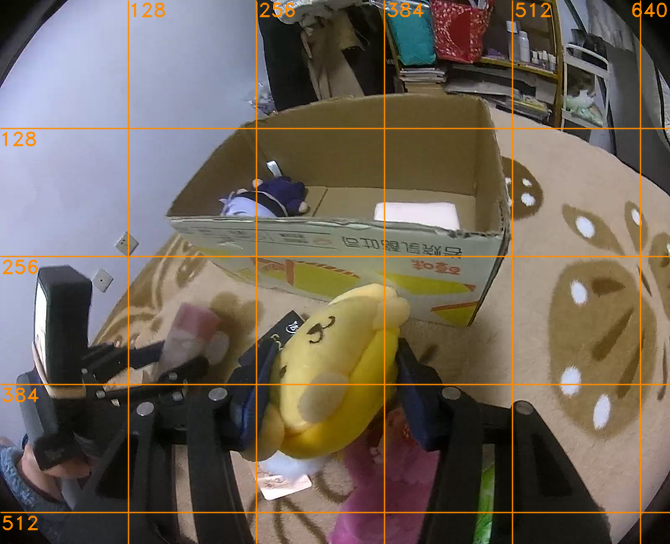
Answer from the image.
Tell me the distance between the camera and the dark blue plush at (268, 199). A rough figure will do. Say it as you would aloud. twenty-five centimetres
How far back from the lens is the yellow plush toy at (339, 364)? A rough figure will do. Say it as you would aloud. nine centimetres
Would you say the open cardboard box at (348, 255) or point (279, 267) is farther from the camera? point (279, 267)
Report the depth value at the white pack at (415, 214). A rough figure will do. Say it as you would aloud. fourteen centimetres
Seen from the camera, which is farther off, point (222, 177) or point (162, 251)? point (162, 251)
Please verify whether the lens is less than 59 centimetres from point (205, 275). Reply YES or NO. YES
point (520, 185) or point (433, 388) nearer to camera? point (433, 388)
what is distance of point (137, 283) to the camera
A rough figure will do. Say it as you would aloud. thirty-seven centimetres
